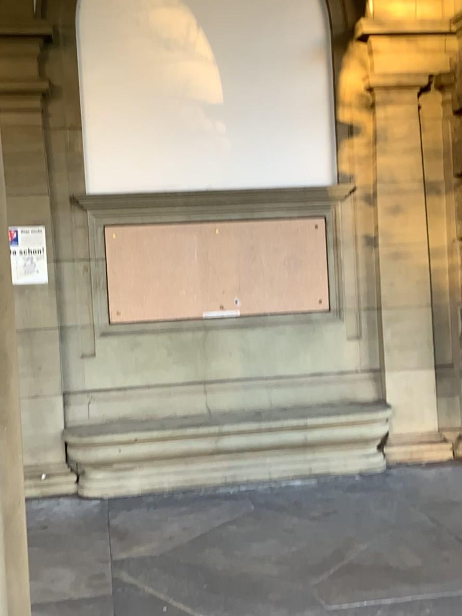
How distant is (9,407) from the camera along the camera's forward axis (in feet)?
8.99

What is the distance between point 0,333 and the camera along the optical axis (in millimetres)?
2685

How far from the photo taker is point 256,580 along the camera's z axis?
4.18 metres

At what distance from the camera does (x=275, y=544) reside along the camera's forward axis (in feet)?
15.3

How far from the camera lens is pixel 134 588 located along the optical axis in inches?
163

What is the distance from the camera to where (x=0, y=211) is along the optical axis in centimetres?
280

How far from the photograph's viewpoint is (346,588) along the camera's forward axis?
13.2 feet
